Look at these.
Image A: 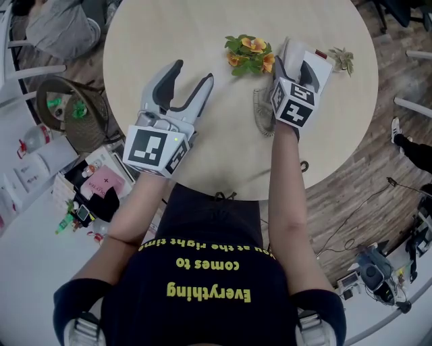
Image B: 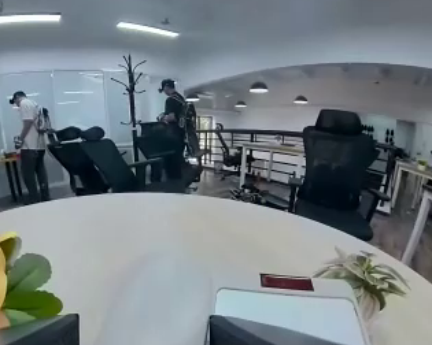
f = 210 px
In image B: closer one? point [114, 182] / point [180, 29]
point [114, 182]

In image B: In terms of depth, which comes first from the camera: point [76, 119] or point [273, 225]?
point [273, 225]

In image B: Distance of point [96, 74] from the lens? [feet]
12.7

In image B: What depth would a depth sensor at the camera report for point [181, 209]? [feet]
1.5

